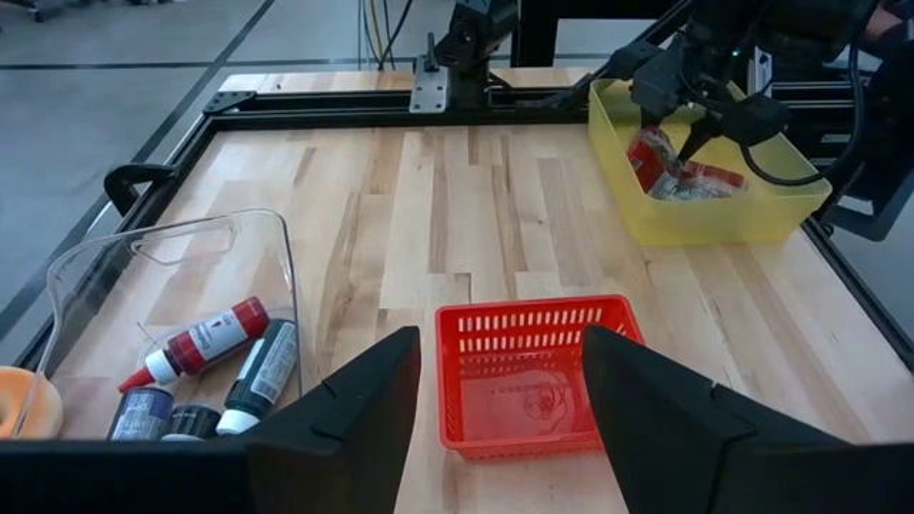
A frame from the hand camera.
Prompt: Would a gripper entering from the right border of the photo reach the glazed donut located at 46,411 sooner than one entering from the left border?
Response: no

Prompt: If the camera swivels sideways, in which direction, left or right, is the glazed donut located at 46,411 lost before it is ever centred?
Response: right

